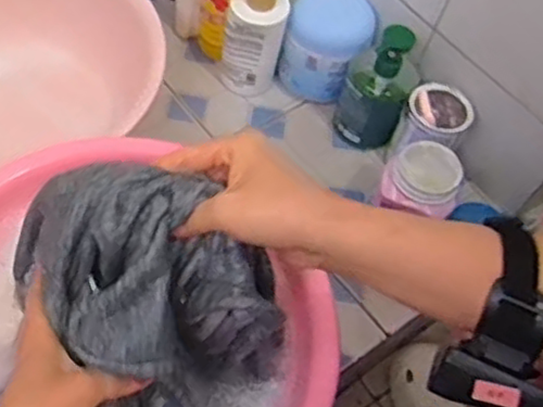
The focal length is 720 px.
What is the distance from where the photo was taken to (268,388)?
2.077ft

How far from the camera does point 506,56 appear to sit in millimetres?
793

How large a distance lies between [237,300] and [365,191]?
1.457ft

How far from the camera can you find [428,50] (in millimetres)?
856

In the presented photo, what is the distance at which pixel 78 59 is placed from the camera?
2.790ft

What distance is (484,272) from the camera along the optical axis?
1.414 feet

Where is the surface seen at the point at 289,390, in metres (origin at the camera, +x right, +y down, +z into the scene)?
(0.012, 0.156, 0.623)

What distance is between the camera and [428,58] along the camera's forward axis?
859 mm

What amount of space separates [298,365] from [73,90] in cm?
44.9

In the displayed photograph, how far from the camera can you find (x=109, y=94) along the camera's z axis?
0.872 m

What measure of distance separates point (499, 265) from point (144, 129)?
0.550 metres

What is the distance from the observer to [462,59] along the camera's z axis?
831 mm

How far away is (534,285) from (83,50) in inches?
23.89

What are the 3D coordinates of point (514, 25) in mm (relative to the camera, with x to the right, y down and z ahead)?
(247, -186, 775)

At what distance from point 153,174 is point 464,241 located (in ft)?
0.660

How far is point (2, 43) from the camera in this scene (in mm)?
817

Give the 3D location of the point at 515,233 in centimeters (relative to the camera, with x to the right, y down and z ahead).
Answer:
(13.8, 1.7, 44.2)

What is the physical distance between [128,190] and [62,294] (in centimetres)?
10.1
